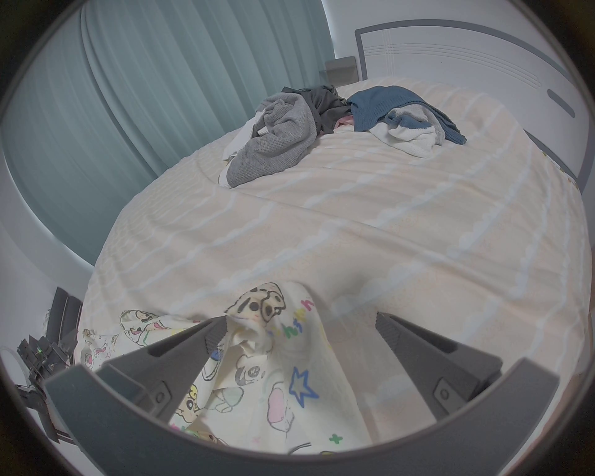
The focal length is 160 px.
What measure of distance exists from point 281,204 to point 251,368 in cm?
18.7

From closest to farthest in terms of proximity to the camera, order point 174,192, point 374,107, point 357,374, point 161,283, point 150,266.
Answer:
1. point 357,374
2. point 161,283
3. point 150,266
4. point 374,107
5. point 174,192

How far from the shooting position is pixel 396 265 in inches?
5.22

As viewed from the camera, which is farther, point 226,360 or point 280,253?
point 280,253

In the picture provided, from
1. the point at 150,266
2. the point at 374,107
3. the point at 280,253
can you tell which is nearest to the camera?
the point at 280,253

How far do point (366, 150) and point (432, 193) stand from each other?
0.506 ft

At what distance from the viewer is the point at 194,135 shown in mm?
925

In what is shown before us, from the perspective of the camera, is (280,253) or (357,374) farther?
(280,253)

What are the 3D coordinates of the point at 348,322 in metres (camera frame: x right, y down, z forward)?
(0.042, 0.070, 0.120)

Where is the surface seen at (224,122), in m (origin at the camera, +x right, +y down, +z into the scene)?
(-0.534, -0.854, 0.962)

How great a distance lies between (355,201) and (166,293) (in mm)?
301

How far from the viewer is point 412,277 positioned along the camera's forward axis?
122 mm

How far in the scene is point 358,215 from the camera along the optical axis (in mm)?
181

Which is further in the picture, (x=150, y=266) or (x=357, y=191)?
(x=150, y=266)

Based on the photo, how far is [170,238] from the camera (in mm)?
273

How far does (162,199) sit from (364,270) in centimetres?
63.5

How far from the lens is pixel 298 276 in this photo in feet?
0.517

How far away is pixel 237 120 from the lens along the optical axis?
99.2cm

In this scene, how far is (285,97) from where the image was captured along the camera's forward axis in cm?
29.9

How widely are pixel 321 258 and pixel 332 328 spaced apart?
0.223 feet

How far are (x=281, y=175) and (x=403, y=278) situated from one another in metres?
0.253

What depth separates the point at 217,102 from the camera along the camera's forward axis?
0.843 metres

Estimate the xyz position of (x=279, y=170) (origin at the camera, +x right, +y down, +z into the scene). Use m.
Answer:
(-0.034, -0.133, 0.300)
